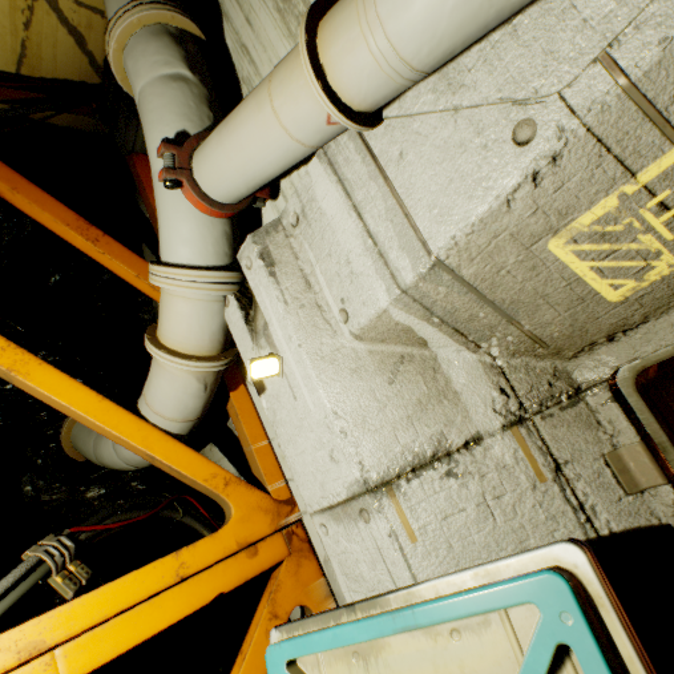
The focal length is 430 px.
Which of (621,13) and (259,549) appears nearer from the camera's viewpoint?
(621,13)

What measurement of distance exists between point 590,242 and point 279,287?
1.49m

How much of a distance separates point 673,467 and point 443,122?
1689 mm

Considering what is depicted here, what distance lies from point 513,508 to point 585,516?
0.94 ft

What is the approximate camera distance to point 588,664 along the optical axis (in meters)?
1.23

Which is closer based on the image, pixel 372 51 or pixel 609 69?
pixel 609 69

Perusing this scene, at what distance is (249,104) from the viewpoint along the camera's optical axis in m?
2.02

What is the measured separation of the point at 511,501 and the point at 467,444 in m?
0.31

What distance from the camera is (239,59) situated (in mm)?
3058

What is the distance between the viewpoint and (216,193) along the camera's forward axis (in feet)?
8.25

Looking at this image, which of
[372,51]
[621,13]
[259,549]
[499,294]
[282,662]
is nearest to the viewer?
[621,13]

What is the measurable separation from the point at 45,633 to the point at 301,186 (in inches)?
111

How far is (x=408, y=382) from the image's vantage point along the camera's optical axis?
2098 millimetres

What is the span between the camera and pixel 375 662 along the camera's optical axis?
1.70 meters

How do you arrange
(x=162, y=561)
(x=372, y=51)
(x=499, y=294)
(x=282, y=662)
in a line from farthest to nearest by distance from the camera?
(x=162, y=561), (x=282, y=662), (x=499, y=294), (x=372, y=51)

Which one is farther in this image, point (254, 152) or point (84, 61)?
point (84, 61)

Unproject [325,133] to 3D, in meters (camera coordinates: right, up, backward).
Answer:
(-0.05, 0.86, -1.89)

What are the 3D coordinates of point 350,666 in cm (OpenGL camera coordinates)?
(6, -145, -176)

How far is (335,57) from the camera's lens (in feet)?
5.20

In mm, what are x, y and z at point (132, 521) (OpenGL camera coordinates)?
(-1583, -1436, -3201)

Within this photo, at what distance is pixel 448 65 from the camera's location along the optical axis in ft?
5.22

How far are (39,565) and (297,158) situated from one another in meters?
2.85

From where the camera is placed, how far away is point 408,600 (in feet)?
5.64
